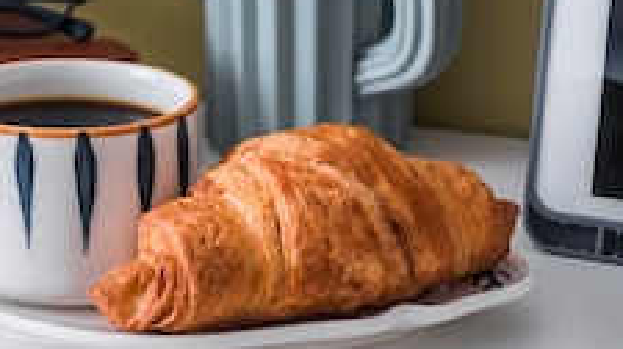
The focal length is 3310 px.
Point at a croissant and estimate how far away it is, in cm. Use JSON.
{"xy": [308, 234], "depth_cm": 104.5}
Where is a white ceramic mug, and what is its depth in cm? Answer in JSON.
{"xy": [42, 173], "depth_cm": 106.7}
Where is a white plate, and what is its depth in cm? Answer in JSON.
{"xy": [103, 336], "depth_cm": 104.9}
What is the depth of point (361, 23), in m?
1.22
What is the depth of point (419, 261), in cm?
106.6
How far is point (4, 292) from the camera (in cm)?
107.4
